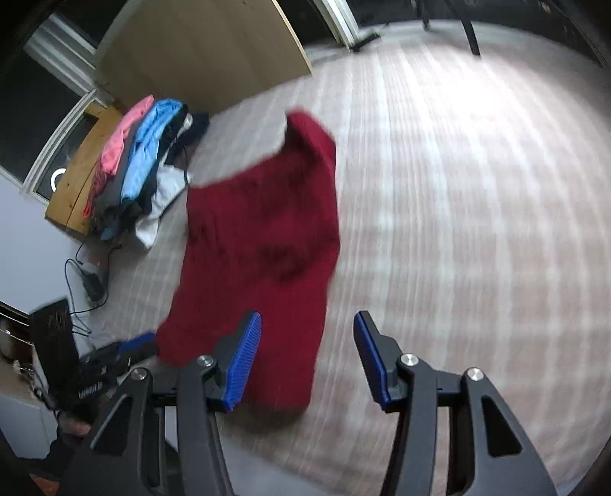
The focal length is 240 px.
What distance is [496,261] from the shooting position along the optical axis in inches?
5.41

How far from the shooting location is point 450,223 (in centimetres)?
16.6

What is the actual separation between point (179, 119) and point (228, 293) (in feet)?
1.351

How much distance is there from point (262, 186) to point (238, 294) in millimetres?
122

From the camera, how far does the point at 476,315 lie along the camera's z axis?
0.133 metres

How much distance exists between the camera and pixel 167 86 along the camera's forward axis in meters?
0.386

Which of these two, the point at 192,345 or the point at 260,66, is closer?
the point at 192,345

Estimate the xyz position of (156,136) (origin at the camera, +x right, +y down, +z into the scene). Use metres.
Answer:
(-0.279, -0.217, 0.339)

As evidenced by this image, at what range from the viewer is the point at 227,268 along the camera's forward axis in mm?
239

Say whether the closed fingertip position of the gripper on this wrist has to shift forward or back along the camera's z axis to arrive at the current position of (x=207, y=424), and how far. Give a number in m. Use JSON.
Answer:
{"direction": "back", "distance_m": 0.082}

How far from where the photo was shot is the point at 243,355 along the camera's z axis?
8.8cm

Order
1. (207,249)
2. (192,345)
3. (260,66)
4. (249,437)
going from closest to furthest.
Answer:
(249,437)
(192,345)
(207,249)
(260,66)

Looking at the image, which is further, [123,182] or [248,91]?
[248,91]

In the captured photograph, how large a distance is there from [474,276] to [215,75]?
0.542 m

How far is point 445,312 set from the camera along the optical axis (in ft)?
0.476

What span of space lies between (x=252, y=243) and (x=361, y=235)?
10.8 centimetres

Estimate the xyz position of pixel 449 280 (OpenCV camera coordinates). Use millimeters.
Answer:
(107, 21, 152)

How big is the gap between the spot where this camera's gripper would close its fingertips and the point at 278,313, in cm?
7.0

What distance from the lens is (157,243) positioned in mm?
358

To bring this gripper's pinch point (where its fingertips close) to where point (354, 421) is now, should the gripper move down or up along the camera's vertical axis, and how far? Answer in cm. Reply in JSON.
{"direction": "down", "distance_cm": 9.1}

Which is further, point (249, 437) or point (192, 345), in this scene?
point (192, 345)

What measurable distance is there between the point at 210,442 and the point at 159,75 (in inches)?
25.59

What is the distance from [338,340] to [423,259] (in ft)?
0.300

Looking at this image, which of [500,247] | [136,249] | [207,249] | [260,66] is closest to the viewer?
[500,247]

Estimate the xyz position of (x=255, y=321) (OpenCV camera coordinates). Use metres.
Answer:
(-0.025, 0.035, 0.114)

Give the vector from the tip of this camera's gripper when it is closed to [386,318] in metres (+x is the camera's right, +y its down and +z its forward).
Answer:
(0.060, 0.013, 0.035)

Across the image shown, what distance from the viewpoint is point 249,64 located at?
336mm
